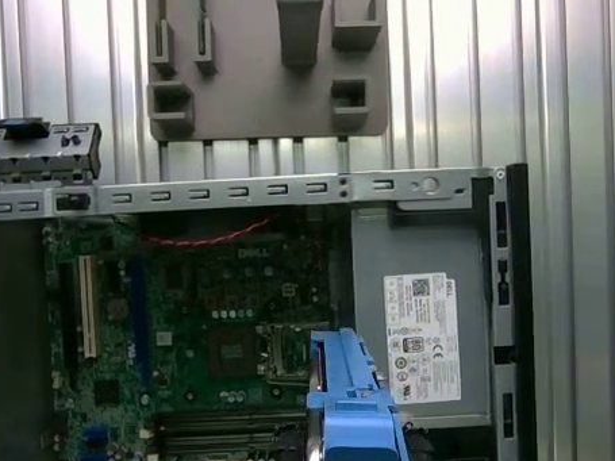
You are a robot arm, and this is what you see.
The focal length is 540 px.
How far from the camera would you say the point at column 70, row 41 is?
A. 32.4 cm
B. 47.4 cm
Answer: B
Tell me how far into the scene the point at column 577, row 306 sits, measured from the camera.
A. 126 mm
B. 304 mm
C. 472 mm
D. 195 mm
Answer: C
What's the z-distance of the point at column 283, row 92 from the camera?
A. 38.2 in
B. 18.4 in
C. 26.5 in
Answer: B
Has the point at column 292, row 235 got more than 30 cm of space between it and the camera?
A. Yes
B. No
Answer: A
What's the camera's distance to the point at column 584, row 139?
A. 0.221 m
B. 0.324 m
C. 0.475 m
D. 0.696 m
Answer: C
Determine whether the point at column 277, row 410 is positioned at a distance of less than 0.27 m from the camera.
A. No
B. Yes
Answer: A
